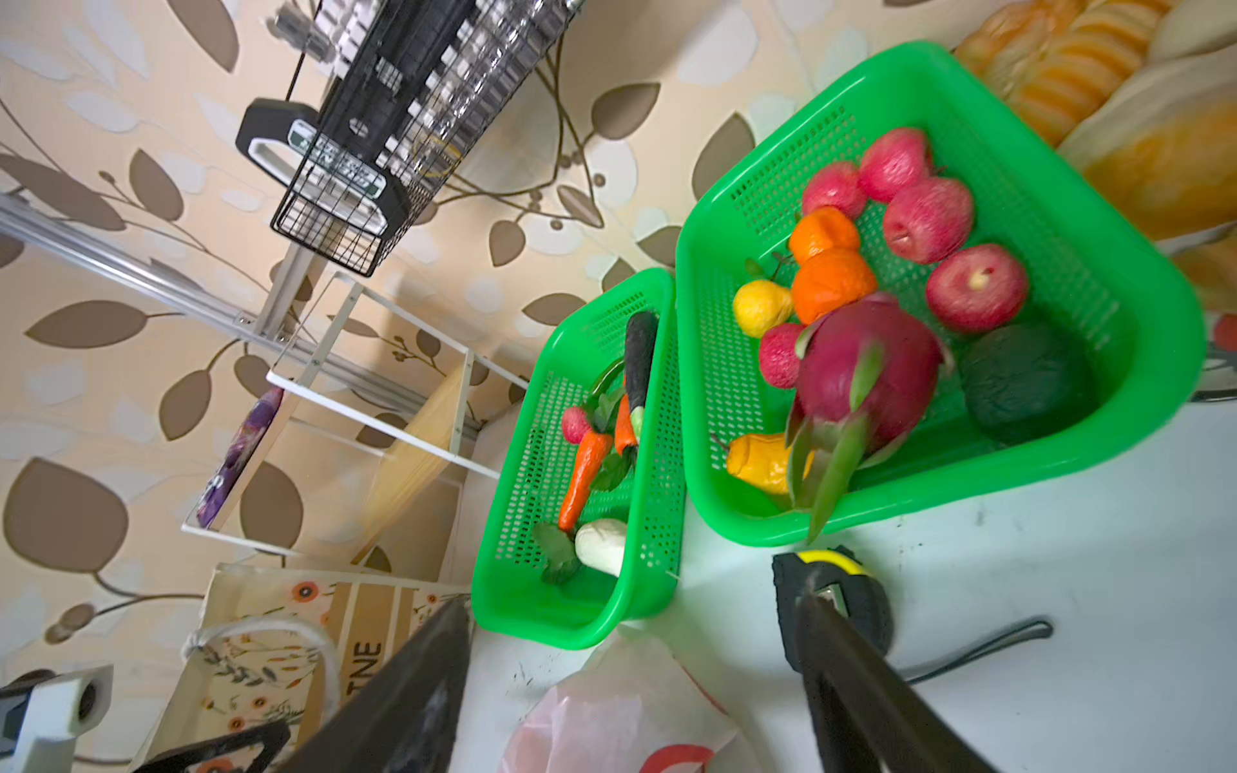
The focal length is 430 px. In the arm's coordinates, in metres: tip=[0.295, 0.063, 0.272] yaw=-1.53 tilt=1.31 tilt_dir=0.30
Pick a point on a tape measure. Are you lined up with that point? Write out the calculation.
Tape measure: at (814, 572)
Spot straight below the gripper: (964, 721)
Gap right in the image ≈ -0.047 m
Gap up in the image ≈ 0.078 m
Image right, in the arm's axes = (cos(yaw), sin(yaw)) = (cos(-1.53), sin(-1.53)) = (0.041, -0.999)
Image up, in the arm's axes = (-sin(yaw), cos(yaw)) = (0.999, 0.041)
Move = gap right * image right + gap up * image up = -0.047 * (0.041, -0.999) + 0.078 * (0.999, 0.041) = (0.076, 0.050) m
New position = tip + move = (0.295, 0.063) + (0.076, 0.050) = (0.371, 0.113) m
Length of the move = sqrt(0.076^2 + 0.050^2) = 0.091 m
Lined up (within 0.02 m)? 0.091 >= 0.02, so no
